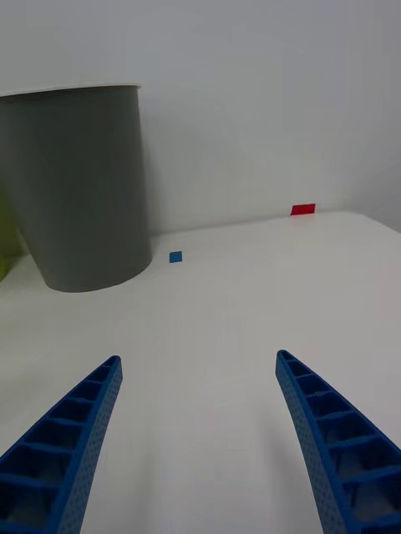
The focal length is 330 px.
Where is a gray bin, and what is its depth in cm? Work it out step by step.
Pixel: (74, 178)
Opposite edges: (65, 89), (81, 290)
Apparent size = sqrt((81 - 65)^2 + (290 - 89)^2) = 202 px
Actual size: about 22.9 cm
Depth = focal length * actual size / apparent size = 330 * 22.9 / 202 = 37.4 cm
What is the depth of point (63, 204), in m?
0.363
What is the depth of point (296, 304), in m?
0.350
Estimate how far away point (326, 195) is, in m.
0.593
